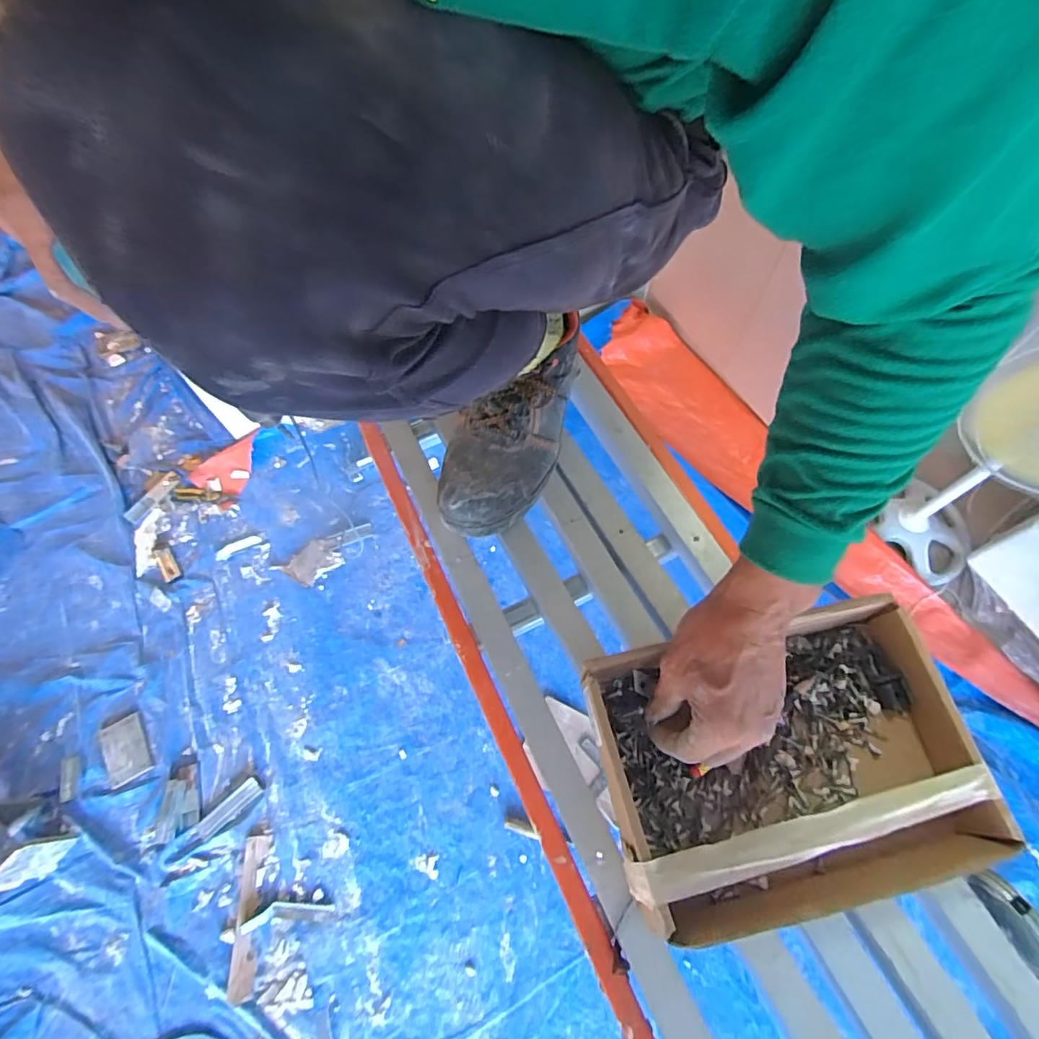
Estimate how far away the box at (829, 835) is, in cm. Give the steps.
Edge pixels: (623, 871), (995, 780)
Physical span ≈ 31.0 cm
Apparent span = √((995 - 623)² + (871 - 780)²) = 383 px
Focal length ≈ 520 px
Distance from the camera = focal length · physical span / apparent span = 520 · 31.0 / 383 = 42.1 cm
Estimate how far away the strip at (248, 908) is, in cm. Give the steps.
Edge pixels: (258, 835), (237, 1005)
Physical span ≈ 42.9 cm
Apparent span = √((258 - 237)² + (1005 - 835)²) = 171 px
Distance from the camera = focal length · physical span / apparent span = 520 · 42.9 / 171 = 130.5 cm
